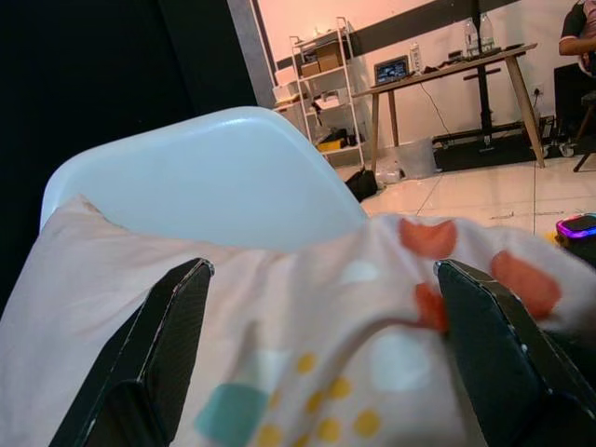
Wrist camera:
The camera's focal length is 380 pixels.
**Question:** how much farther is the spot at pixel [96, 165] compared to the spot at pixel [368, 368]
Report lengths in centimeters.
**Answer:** around 24.6 centimetres

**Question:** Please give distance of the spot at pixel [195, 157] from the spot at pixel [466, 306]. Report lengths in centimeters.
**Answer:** around 34.3 centimetres

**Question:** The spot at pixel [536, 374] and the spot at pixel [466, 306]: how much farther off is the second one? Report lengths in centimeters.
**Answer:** around 2.5 centimetres

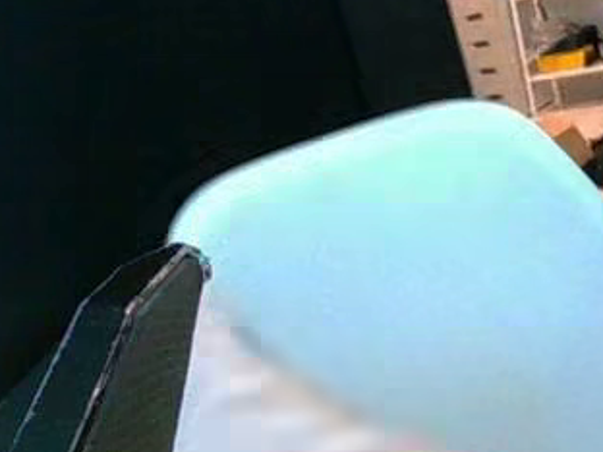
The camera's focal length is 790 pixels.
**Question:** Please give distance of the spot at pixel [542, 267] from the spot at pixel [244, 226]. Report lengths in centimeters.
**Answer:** around 16.7 centimetres

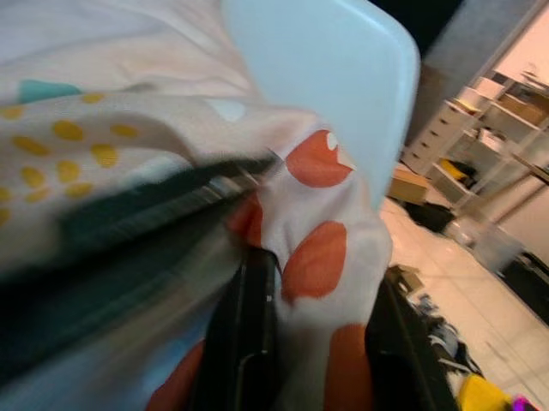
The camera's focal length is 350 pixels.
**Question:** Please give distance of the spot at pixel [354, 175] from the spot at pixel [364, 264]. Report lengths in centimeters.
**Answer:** around 3.0 centimetres

